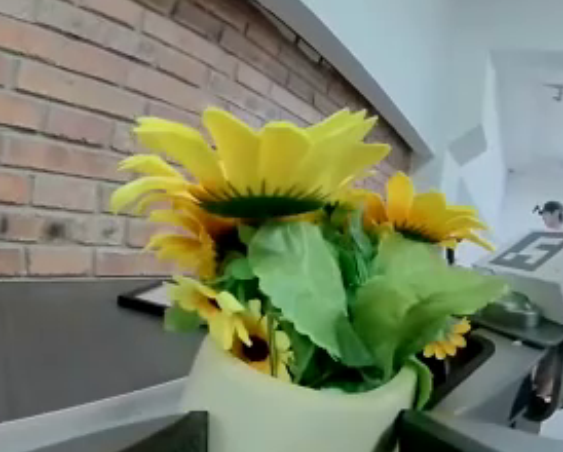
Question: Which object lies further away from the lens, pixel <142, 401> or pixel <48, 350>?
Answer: Pixel <48, 350>.

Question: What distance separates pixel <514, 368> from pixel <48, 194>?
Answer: 24.1 inches.

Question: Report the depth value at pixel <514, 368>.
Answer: 4.7 inches.

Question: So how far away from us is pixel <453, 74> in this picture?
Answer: 57.0 inches.

